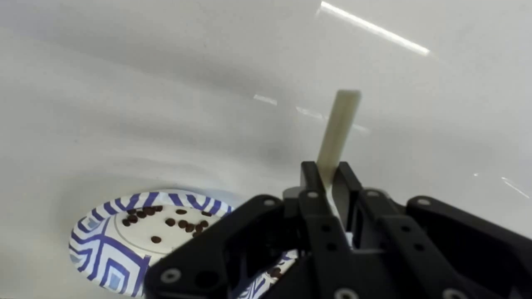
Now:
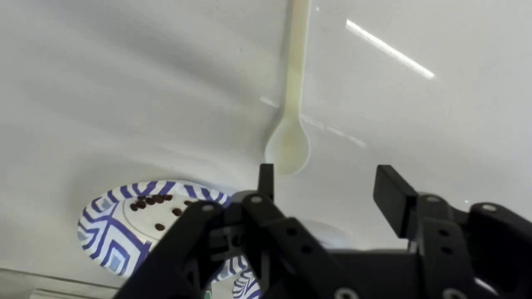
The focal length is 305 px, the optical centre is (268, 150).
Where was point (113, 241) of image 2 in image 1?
[109, 259]
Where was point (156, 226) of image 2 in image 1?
[152, 238]
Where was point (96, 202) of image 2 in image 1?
[82, 221]
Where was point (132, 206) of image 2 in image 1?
[124, 221]
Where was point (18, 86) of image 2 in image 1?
out of view
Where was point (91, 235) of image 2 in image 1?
[84, 256]
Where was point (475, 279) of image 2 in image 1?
on the gripper
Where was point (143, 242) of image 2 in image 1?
[141, 257]
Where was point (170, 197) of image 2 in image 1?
[160, 207]
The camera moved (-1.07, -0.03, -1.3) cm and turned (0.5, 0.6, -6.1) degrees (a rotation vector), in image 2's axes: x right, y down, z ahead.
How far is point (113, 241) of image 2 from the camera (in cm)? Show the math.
Same point in image 1: (109, 259)
Lens distortion: small
Without the rotation = (109, 259) rotated by (-0.5, -0.6, 6.1) degrees = (93, 245)
Disparity in x = 93 - 113 = -20 px
Pixels from centre = 93 - 268 = -175 px
Depth = (focal length * move right - pixels from centre * move ahead) / disparity = (305 * (-1.07) - (-175) * (-1.3)) / (-20) = (-326.35 - 227.5) / (-20) = -553.85 / (-20) = 27.7 cm
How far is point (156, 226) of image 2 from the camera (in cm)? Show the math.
Same point in image 1: (152, 238)
Lens distortion: small
Without the rotation = (152, 238) rotated by (-0.5, -0.6, 6.1) degrees = (139, 228)
Disparity in x = 139 - 156 = -17 px
Pixels from centre = 139 - 268 = -129 px
Depth = (focal length * move right - pixels from centre * move ahead) / disparity = (305 * (-1.07) - (-129) * (-1.3)) / (-17) = (-326.35 - 167.7) / (-17) = -494.05 / (-17) = 29.1 cm
